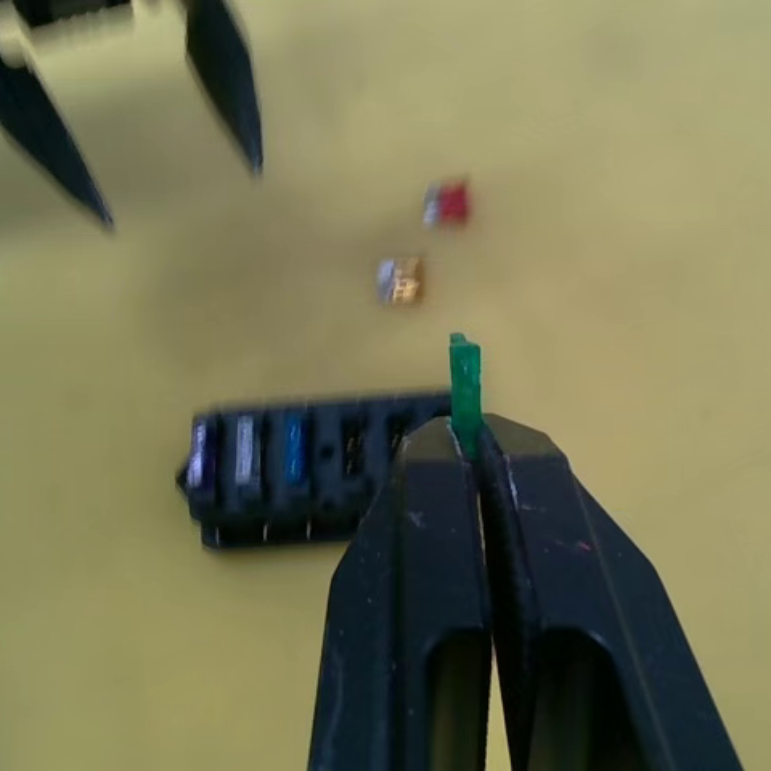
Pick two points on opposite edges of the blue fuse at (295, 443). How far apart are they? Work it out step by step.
Physical span ≈ 2.1 cm
Edge pixels: (295, 415), (295, 484)
Span in the image = 484 - 415 = 69 px
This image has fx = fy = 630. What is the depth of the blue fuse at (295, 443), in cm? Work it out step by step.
Distance = focal length × physical span / span in the image = 630 × 2.1 / 69 = 19.2 cm
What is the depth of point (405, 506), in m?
0.068
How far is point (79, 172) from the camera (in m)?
0.203
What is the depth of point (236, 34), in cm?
21.1
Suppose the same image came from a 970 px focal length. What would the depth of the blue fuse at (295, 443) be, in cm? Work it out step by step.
Distance = focal length × physical span / span in the image = 970 × 2.1 / 69 = 29.5 cm
